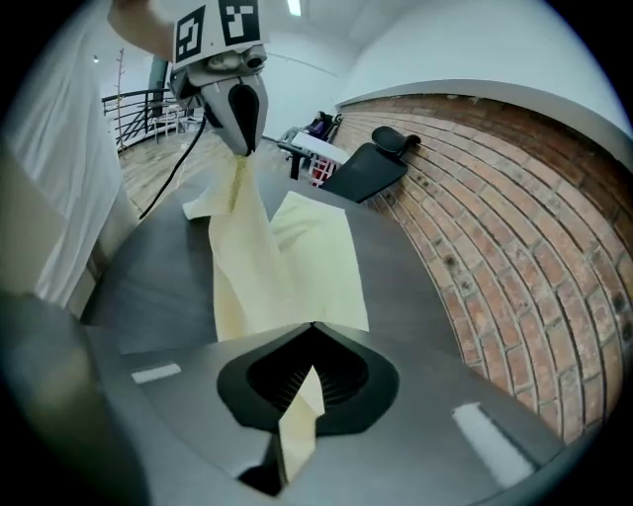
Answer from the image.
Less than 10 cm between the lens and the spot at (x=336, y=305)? no
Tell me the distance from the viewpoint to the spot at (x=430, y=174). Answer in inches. 20.5 in
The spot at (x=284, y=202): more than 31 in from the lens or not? no
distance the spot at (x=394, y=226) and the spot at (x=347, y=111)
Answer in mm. 2650 mm
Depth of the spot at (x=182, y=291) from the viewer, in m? 0.163 m
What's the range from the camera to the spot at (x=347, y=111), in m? 1.987 m
